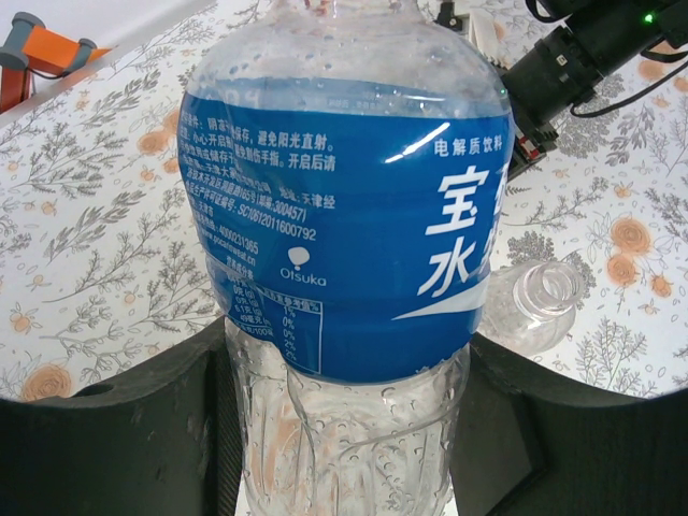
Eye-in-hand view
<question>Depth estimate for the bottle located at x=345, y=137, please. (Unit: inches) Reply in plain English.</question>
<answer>In this image, the depth of the bottle located at x=345, y=137 is roughly 2.2 inches.</answer>
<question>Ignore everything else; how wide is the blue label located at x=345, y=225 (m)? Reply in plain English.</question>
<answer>Side to side, the width of the blue label located at x=345, y=225 is about 0.054 metres.</answer>
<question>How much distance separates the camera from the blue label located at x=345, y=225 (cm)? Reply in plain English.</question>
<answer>Looking through the camera, the blue label located at x=345, y=225 is about 6.1 centimetres away.</answer>
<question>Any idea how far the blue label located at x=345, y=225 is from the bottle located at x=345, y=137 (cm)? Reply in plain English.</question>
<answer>The distance from the blue label located at x=345, y=225 to the bottle located at x=345, y=137 is 1.2 centimetres.</answer>
